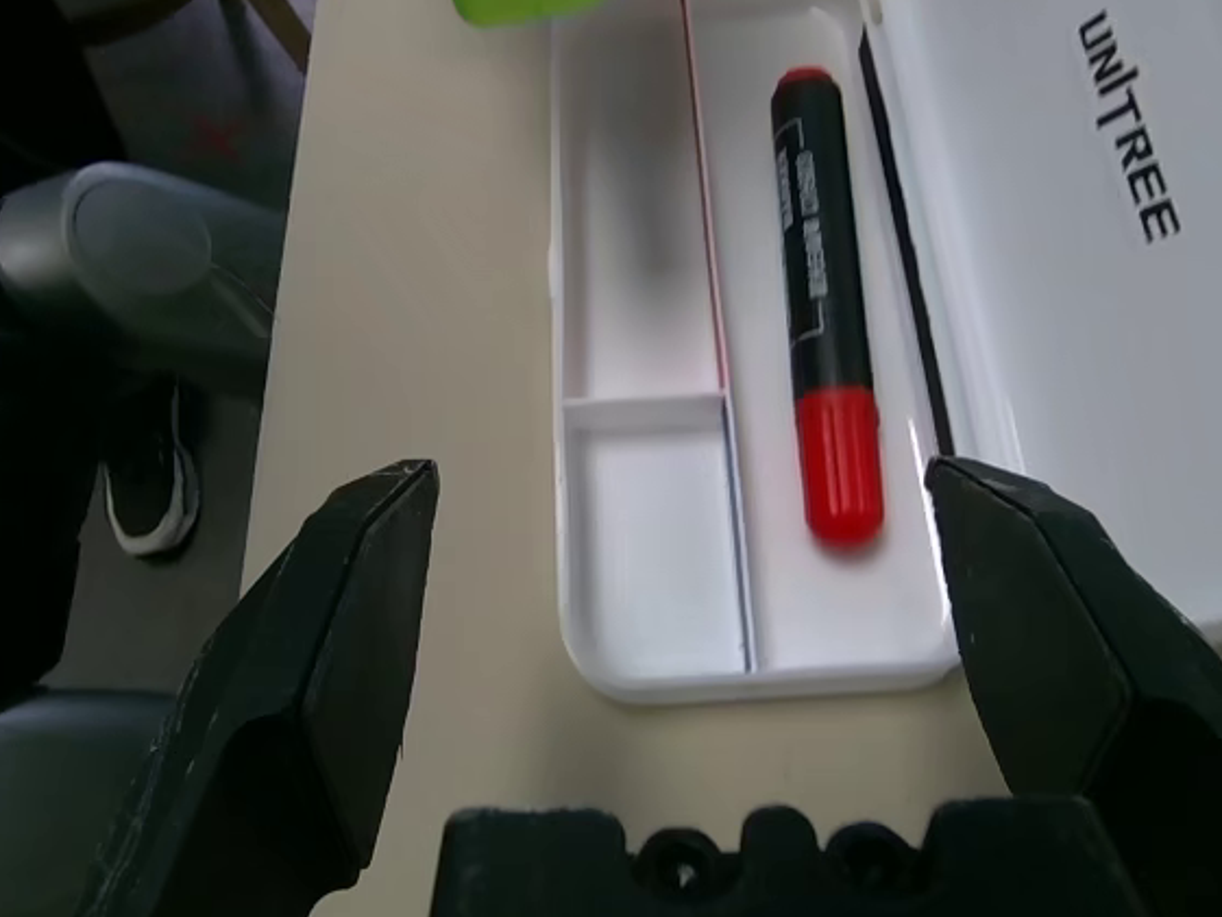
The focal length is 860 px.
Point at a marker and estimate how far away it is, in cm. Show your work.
Position in the image: (831, 364)
Edges: (790, 311), (862, 305)
Size in the image = √((862 − 790)² + (311 − 305)²) = 72 px
True size ≈ 1.6 cm
Depth = focal length × true size ÷ size in the image = 860 × 1.6 ÷ 72 = 19.1 cm
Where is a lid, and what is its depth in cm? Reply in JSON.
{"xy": [1111, 81], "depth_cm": 16.6}
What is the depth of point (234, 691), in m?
0.076
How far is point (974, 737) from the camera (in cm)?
17.3
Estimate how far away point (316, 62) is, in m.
0.249
